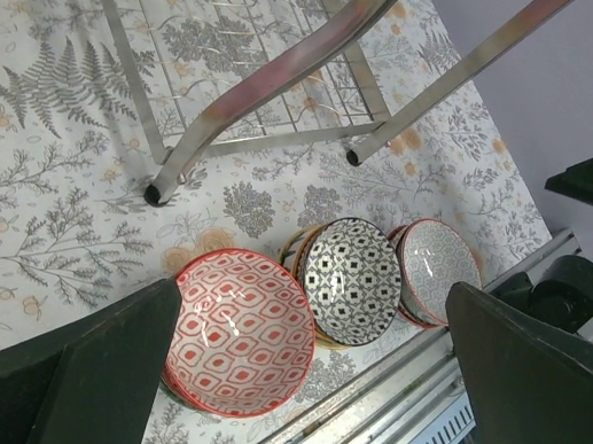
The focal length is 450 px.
### From the camera, how far is the point at (483, 289)? In mm, please.
628 mm

### How much extra distance from the camera does the point at (345, 403) have compared with the point at (55, 217)? In mm, please.
77 mm

### Seen from the camera, which is farther off, the point at (215, 230) or the point at (9, 360)?
The point at (215, 230)

### Tell me the distance from the viewpoint to the point at (585, 142). In mm, please.
749 mm

### Estimate the camera's range to the point at (121, 129). In mm, please.
437 mm

